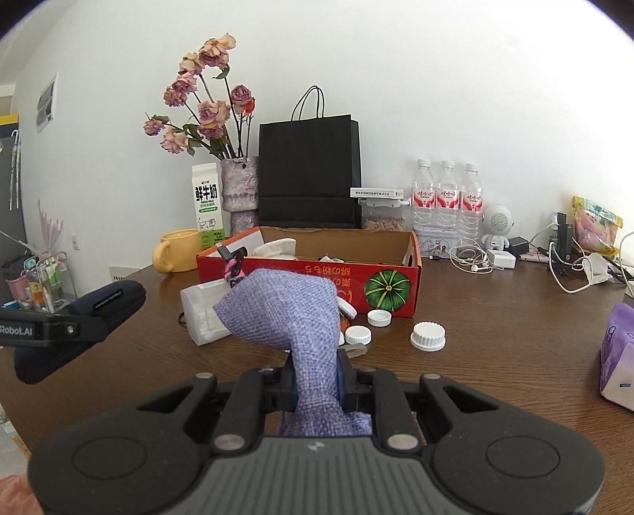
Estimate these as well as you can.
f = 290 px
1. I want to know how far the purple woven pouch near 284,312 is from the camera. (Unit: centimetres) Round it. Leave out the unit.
14
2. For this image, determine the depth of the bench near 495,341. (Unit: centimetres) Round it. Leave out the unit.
31
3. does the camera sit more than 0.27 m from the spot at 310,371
nope
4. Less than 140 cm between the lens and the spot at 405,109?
yep
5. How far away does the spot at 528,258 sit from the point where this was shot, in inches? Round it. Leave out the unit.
24
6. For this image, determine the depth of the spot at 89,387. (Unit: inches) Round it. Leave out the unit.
9
